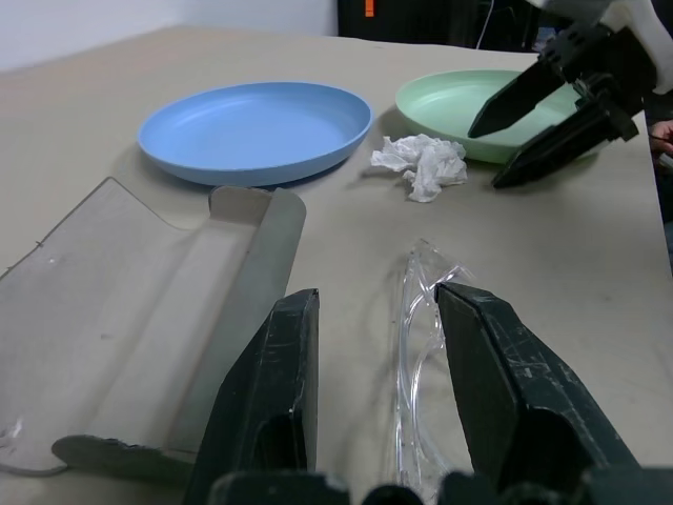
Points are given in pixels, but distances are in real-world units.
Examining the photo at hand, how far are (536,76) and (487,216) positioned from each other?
4.68 inches

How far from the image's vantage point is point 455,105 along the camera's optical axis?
1.267 ft

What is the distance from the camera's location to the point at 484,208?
256 mm

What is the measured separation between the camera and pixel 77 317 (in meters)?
0.185

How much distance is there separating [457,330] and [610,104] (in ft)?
0.712

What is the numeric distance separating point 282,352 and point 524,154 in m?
0.236

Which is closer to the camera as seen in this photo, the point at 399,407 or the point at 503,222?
the point at 399,407

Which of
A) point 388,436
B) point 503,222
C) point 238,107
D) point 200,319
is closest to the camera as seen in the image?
point 388,436

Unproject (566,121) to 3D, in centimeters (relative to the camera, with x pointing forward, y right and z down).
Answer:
(24.7, 13.8, -8.1)

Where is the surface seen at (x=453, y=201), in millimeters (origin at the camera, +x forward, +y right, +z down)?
(262, 74, -34)

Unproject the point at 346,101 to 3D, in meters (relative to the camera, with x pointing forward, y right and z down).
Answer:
(0.362, 0.009, -0.135)

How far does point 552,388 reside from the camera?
64 mm

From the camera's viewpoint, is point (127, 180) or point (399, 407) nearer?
point (399, 407)

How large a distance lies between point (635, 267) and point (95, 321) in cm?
27.0

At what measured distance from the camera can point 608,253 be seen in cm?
22.5

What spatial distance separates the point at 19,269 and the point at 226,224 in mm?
99

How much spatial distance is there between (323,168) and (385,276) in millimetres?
107

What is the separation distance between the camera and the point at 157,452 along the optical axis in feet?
0.379

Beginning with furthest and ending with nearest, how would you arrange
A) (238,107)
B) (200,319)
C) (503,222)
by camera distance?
(238,107), (503,222), (200,319)

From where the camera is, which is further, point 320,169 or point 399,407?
point 320,169

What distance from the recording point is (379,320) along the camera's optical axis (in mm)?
189

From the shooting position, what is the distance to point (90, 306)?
19.1cm

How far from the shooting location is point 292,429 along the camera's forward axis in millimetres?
62
